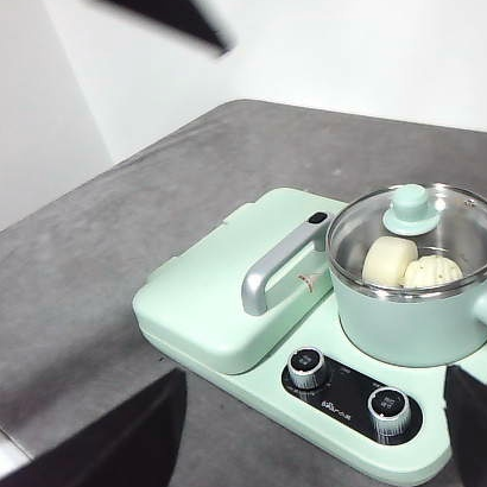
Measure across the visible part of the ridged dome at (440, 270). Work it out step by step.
True span ≈ 4.7 cm
Edges: (405, 274), (460, 269)
Span in the image = sqrt((460 - 405)^2 + (274 - 269)^2) = 55 px
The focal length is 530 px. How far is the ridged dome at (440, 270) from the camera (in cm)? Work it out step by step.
Depth = focal length * true span / span in the image = 530 * 4.7 / 55 = 45.3 cm
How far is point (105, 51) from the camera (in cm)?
143.6
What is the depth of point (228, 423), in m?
0.525
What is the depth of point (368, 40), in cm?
94.6
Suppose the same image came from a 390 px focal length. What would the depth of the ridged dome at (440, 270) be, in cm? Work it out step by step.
Depth = focal length * true span / span in the image = 390 * 4.7 / 55 = 33.3 cm
